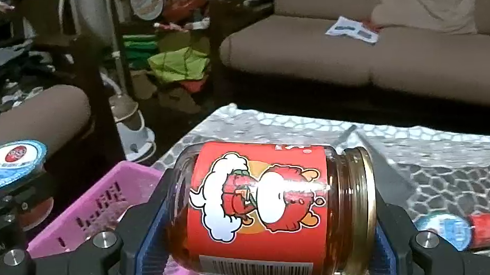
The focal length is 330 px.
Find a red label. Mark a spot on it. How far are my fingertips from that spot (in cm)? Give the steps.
Where the fingertips would meet: pixel (266, 183), depth ≈ 12.9 cm
Red label: pixel (259, 200), depth ≈ 8.9 cm
Ahead = object depth - fingertip depth = 8.9 - 12.9 = -4.0 cm
Right of the fingertips ≈ -0.2 cm
Down from the fingertips ≈ -0.6 cm
Total distance = √(ahead² + right² + down²) = √((-4.0)² + (-0.2)² + (-0.6)²) = 4.0 cm
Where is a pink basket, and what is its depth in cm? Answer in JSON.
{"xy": [127, 185], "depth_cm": 45.4}
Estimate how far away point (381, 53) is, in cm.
117.2
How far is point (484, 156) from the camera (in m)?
0.547
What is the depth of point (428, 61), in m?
1.077
